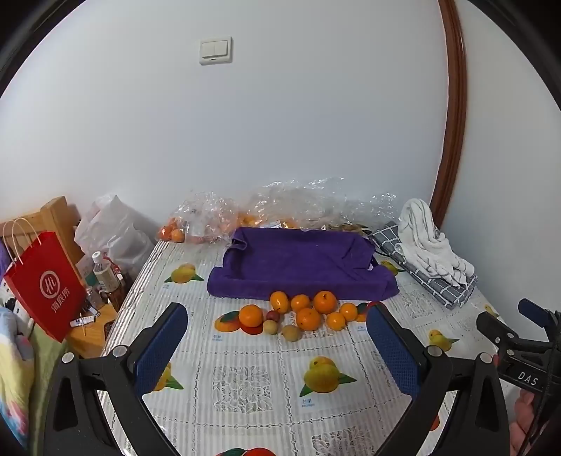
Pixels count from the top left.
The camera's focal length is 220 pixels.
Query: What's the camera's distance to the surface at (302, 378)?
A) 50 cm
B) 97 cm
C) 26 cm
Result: C
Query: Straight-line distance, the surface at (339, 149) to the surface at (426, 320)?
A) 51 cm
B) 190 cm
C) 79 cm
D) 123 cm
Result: A
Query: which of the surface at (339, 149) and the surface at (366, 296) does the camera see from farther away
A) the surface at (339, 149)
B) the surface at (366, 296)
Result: A
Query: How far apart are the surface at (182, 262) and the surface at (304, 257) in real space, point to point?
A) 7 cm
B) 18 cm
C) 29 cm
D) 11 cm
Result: C
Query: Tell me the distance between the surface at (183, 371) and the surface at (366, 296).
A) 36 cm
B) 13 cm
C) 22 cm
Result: A
